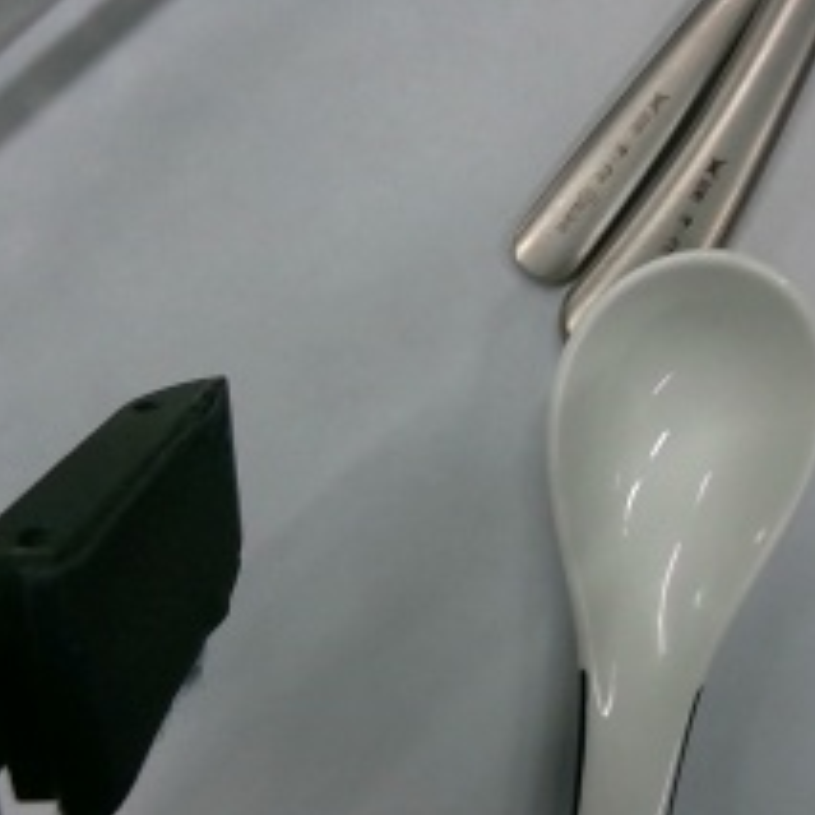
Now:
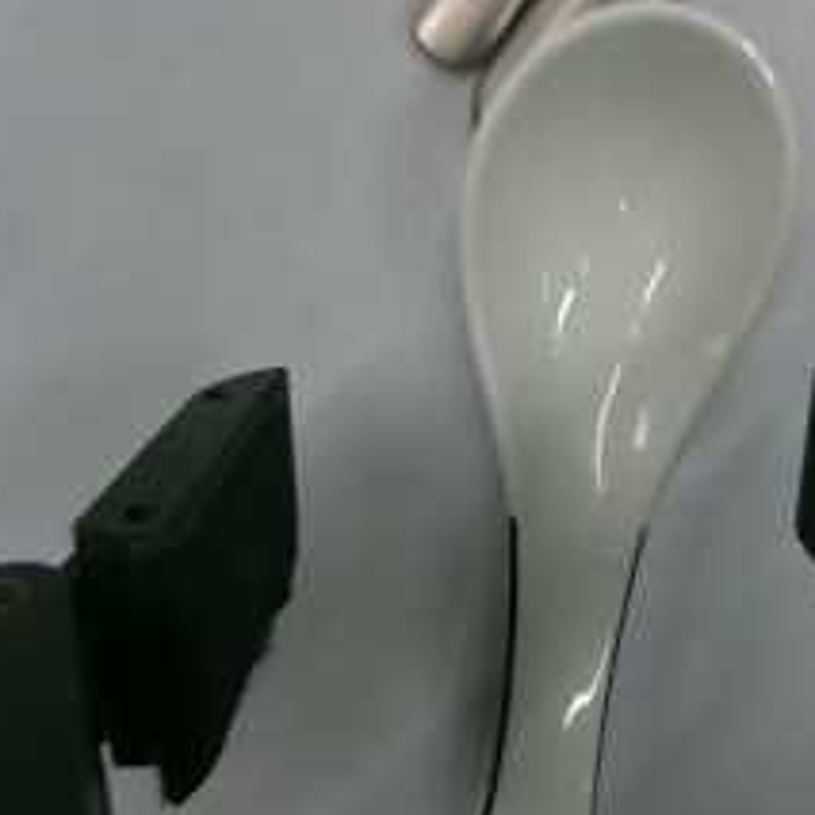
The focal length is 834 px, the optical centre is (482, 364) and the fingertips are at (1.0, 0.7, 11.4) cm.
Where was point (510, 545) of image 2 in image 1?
[578, 694]
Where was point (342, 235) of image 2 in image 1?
[445, 415]
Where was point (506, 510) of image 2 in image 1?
[578, 664]
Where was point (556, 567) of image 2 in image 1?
[620, 720]
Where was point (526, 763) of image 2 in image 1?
out of view
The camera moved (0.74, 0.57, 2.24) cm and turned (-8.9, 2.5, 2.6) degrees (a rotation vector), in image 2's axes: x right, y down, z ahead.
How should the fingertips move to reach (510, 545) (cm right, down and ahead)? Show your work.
Match in image 1: (578, 694)
Lens distortion: small
With the camera's turn undone = (578, 694) rotated by (8.9, -2.5, -2.6) degrees = (549, 547)
Disparity in x = 549 - 510 = 39 px
Pixels from centre = 549 - 482 = 67 px
Depth = (focal length × move right - pixels from centre × move ahead) / disparity = (834 × 0.74 - 67 × 2.24) / 39 = (617.16 - 150.08) / 39 = 467.08 / 39 = 12.0 cm
Right of the camera = (x - centre x) × depth / focal length = (510 - 482) × 12.0 / 834 = 0.4 cm
Down from the camera = (y - centre y) × depth / focal length = (545 - 364) × 12.0 / 834 = 2.6 cm
From the fingertips = (right, down, depth) - fingertips = (0.4, 2.6, 12.0) - (1.0, 0.7, 11.4) = (-0.6, 1.9, 0.6) cm
Between the fingers? no
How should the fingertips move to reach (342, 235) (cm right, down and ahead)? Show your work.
Match in image 1: (445, 415)
Lens distortion: small
With the camera's turn undone = (445, 415) rotated by (8.9, -2.5, -2.6) degrees = (408, 288)
Disparity in x = 408 - 342 = 66 px
Pixels from centre = 408 - 482 = -74 px
Depth = (focal length × move right - pixels from centre × move ahead) / disparity = (834 × 0.74 - (-74) × 2.24) / 66 = (617.16 - (-165.76)) / 66 = 782.92 / 66 = 11.9 cm
Right of the camera = (x - centre x) × depth / focal length = (342 - 482) × 11.9 / 834 = -2.0 cm
Down from the camera = (y - centre y) × depth / focal length = (235 - 364) × 11.9 / 834 = -1.8 cm
From the fingertips = (right, down, depth) - fingertips = (-2.0, -1.8, 11.9) - (1.0, 0.7, 11.4) = (-3.0, -2.5, 0.5) cm
Between the fingers? no
